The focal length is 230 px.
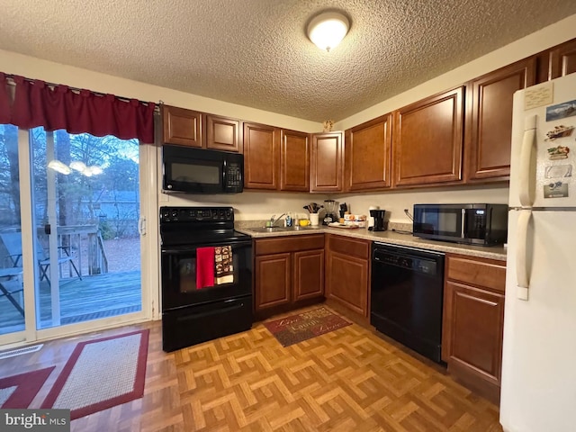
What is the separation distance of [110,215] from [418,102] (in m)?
3.14

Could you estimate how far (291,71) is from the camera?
212 centimetres

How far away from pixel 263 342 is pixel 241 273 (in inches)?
25.1

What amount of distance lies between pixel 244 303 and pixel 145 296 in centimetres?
113

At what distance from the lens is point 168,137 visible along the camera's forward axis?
2213 mm

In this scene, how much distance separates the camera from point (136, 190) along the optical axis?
7.91ft

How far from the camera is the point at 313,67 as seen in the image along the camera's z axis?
80.5 inches

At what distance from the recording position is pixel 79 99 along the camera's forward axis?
1993 mm

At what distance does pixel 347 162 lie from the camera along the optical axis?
2.84 m

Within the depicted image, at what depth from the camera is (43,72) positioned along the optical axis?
6.50ft

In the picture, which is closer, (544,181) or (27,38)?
(544,181)

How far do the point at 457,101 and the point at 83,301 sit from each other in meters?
3.84

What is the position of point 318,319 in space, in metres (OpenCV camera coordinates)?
(0.32, 1.10, 2.45)

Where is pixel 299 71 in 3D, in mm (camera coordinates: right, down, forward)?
(103, -1318, 2117)

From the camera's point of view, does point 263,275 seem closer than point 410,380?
No

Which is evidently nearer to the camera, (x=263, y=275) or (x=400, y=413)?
(x=400, y=413)

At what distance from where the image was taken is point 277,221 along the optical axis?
3.17 metres

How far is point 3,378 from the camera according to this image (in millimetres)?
1591

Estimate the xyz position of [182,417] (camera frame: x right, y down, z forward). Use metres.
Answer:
(-0.60, 1.14, 1.31)

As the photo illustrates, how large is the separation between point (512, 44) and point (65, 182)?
391cm

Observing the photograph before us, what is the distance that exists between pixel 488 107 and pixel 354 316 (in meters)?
2.10

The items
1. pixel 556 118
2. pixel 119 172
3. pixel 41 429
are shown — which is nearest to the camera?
pixel 556 118

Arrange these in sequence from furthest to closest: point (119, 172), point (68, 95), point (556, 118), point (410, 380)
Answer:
1. point (119, 172)
2. point (68, 95)
3. point (410, 380)
4. point (556, 118)
